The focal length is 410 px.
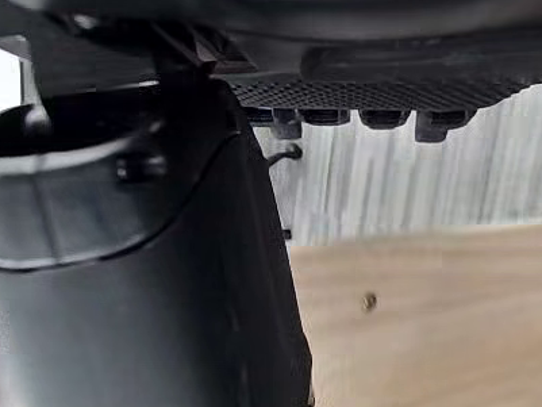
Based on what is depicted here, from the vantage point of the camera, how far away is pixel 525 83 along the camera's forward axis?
6.6cm

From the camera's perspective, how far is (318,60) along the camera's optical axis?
6.2cm

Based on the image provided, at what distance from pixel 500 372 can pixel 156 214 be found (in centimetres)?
24.4

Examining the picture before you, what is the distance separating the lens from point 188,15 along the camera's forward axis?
0.052 metres

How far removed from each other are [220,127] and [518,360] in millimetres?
248

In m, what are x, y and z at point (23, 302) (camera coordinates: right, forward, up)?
(-0.029, 0.053, -0.012)

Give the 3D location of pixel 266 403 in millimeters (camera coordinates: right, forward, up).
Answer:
(-1, 65, -32)

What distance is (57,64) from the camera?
0.182 feet

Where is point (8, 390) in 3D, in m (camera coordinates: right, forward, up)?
(-0.089, 0.150, -0.064)

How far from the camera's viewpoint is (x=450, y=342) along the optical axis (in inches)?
8.08

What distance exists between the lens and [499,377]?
0.220 meters

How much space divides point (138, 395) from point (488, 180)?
2.990ft

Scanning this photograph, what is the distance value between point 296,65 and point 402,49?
0.017 meters

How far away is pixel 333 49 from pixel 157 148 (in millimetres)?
28

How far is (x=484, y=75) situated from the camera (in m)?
0.062

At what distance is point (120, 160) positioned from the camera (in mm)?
47

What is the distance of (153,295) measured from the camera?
0.170 ft
